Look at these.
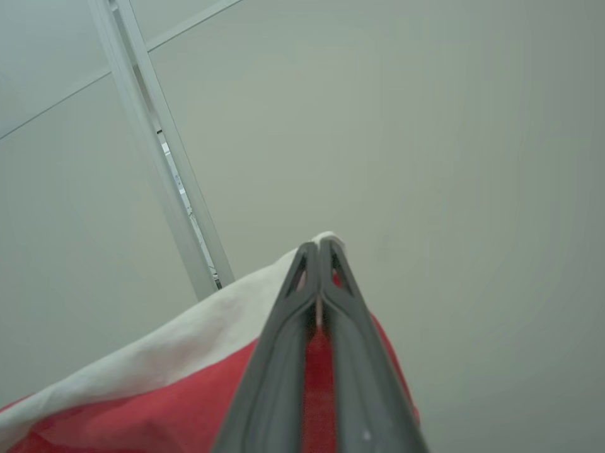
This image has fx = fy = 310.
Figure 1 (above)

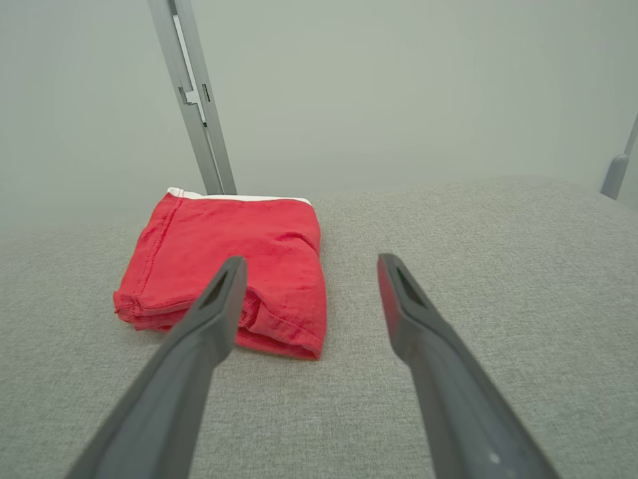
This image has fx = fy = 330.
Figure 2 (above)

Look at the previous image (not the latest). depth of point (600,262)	46.8 centimeters
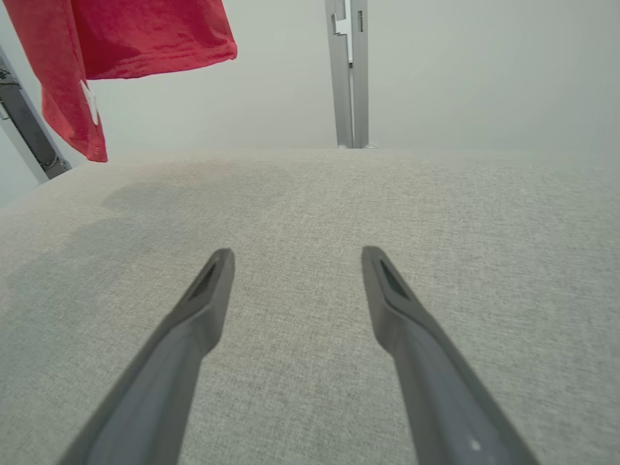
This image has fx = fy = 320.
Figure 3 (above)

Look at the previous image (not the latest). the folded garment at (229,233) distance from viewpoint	28.6 centimeters
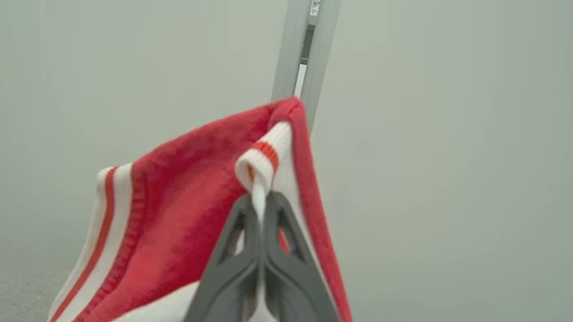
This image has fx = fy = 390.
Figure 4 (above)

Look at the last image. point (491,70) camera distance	59.8 centimeters
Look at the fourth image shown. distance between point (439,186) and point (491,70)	18.8 centimeters
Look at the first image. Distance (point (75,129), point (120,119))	10.4 centimeters
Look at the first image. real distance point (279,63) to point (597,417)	79.9 centimeters
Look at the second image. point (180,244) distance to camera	27.3 centimeters
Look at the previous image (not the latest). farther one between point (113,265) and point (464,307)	point (113,265)
